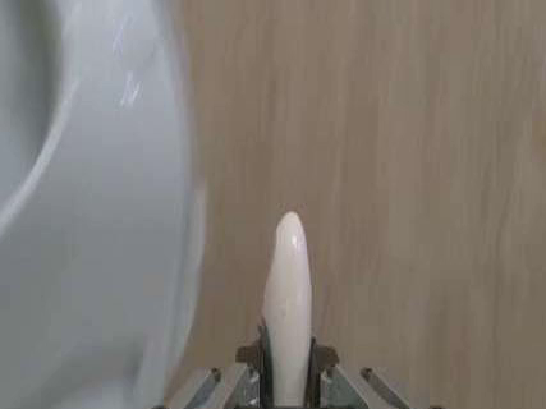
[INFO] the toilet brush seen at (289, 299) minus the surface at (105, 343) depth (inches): -2.9
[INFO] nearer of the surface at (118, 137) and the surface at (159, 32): surface at (118, 137)
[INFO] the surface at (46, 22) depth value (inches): 9.0
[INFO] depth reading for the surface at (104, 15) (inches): 9.7
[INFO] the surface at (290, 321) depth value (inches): 6.7
